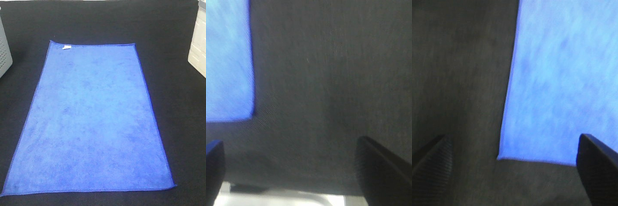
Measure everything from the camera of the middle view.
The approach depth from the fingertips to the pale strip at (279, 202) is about 117 mm.
